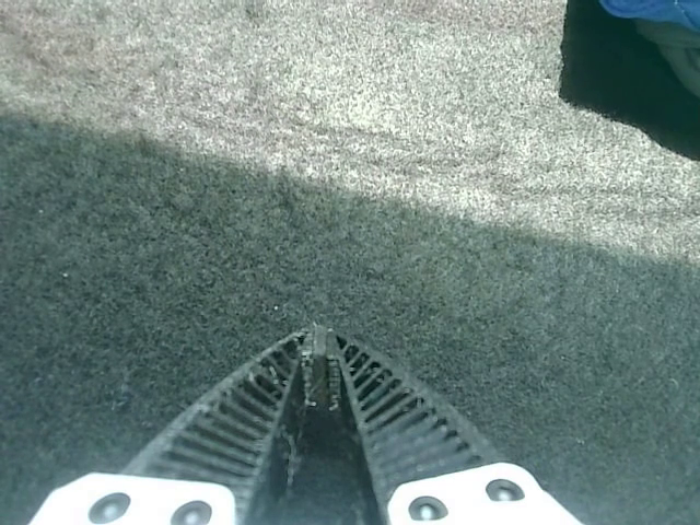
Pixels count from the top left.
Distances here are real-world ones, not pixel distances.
Q: Distance from point (561,477) to point (551,445)?
A: approximately 0.8 centimeters
Q: Quick one: depth of point (561,477)?
A: approximately 13.4 centimeters
Q: Depth to point (551,445), please.
A: approximately 13.6 centimeters
Q: Depth to point (73,114), please.
A: approximately 15.6 centimeters
Q: How far away from the viewer does point (24,158) sit?
A: approximately 15.2 centimeters
